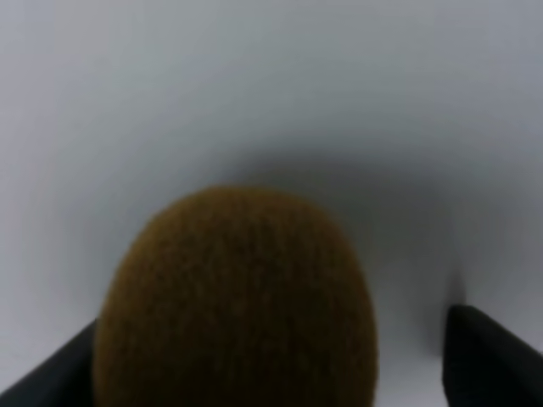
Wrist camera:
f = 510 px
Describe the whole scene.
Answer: A blurry close-up shows a rounded brown object, likely a kiwi, against a plain pale grey surface. Dark shapes that look like gripper fingers come in from the lower left and lower right corners. A soft shadow falls on the surface behind and to the right of the brown object.
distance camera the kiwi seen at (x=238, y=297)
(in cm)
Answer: Approximately 8.8 centimetres.
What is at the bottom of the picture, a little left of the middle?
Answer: It is a rounded, fuzzy brown object that looks like a kiwi.
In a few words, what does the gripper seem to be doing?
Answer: Gripping or picking something up
